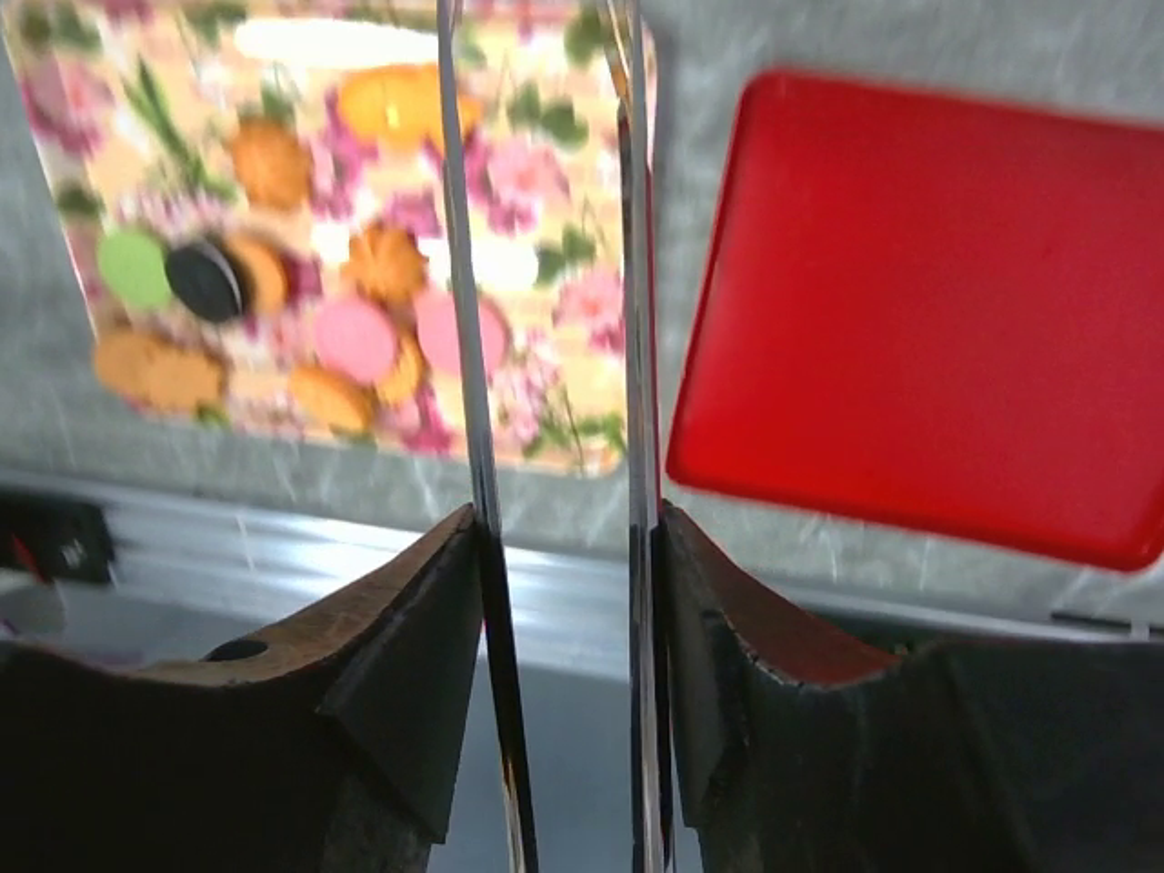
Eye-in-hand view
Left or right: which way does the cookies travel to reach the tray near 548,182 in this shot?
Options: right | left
right
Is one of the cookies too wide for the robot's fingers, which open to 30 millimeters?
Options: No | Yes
Yes
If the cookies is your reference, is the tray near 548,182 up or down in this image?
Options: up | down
up
